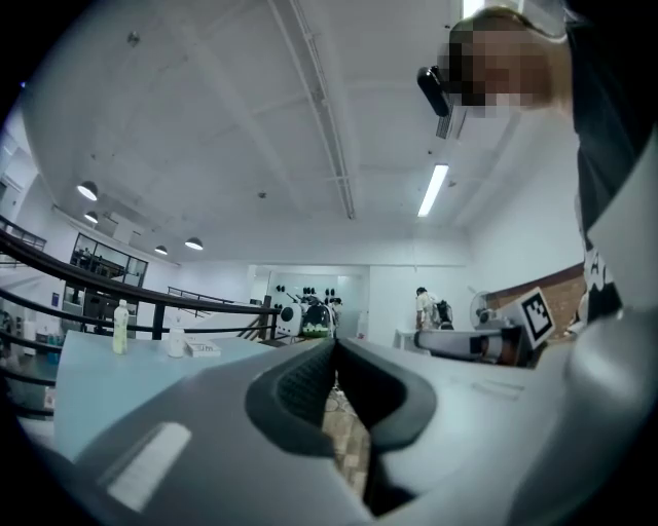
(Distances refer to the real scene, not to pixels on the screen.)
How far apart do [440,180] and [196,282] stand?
26.366 feet

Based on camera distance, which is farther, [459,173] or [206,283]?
[206,283]

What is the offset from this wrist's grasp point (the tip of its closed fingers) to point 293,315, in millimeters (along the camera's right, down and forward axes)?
(-517, 623, 1733)

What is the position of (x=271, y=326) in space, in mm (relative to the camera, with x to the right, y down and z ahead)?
(-864, 893, 1970)

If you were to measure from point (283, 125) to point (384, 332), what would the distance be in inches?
176.80

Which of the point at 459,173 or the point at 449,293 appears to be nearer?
the point at 459,173

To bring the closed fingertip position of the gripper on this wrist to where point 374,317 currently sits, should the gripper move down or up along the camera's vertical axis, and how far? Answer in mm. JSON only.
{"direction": "down", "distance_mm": 1241}

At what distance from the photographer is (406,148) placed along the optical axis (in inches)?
82.97

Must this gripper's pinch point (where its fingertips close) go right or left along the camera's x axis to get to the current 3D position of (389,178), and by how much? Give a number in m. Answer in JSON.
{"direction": "right", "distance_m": 1.105}

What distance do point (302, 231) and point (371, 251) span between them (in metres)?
2.005

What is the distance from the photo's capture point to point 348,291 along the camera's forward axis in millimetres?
5614

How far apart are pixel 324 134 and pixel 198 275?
6621 millimetres

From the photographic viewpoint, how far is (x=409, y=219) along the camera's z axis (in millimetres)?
3760

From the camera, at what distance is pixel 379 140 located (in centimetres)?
207.1

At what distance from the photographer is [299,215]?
447.1 centimetres

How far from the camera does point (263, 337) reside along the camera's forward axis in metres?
3.758

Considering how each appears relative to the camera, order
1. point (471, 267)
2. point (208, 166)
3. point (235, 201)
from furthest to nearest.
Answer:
1. point (235, 201)
2. point (471, 267)
3. point (208, 166)

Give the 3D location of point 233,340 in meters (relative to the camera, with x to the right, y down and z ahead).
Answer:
(-0.849, 0.667, 1.091)

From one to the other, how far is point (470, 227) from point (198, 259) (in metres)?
8.889

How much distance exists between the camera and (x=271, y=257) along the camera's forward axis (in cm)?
429.4

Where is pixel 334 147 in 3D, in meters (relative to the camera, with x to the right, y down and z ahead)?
(0.008, -1.966, 2.284)

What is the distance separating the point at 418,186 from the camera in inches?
111.47

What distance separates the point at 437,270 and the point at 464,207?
163.3 cm

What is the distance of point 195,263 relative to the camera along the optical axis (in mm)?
5215

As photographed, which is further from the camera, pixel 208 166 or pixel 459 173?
pixel 208 166

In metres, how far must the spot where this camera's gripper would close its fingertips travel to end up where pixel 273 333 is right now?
2.242

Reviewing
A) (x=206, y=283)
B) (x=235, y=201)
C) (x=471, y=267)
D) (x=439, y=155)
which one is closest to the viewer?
(x=439, y=155)
